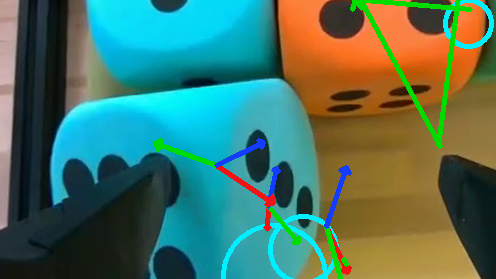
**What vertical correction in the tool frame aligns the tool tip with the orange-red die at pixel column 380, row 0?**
1.7 inches up

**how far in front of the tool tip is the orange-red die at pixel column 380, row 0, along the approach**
1.9 inches

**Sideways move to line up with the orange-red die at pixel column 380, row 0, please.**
1.2 inches to the right

